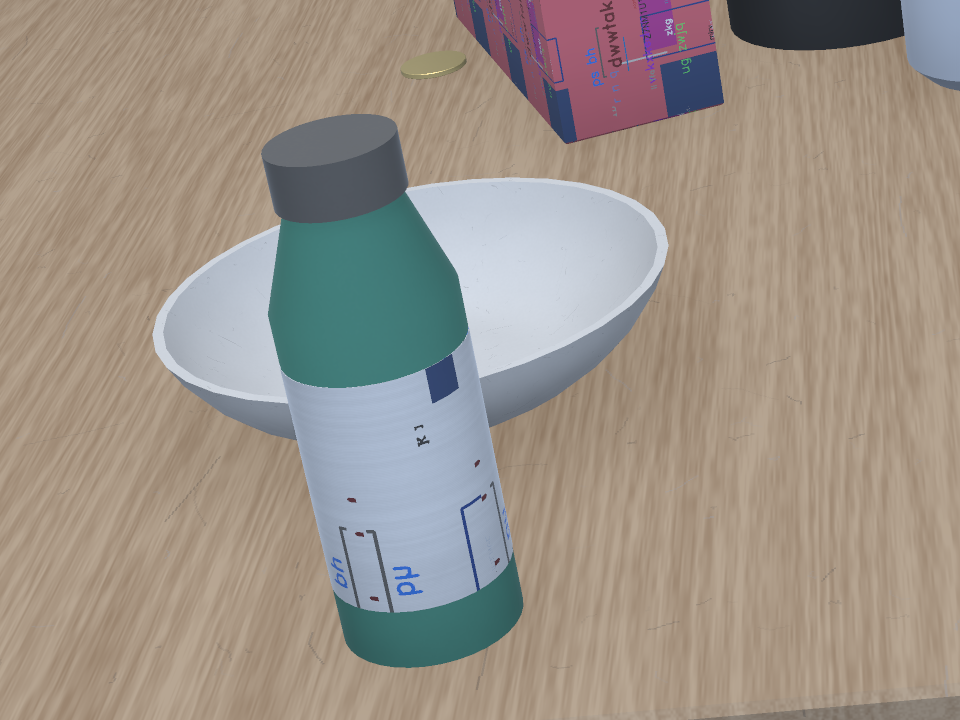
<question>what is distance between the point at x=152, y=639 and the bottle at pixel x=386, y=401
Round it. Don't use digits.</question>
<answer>ten centimetres</answer>
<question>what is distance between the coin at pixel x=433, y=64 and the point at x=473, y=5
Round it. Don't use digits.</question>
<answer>three centimetres</answer>
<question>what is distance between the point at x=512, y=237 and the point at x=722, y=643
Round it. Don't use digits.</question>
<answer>twenty-one centimetres</answer>
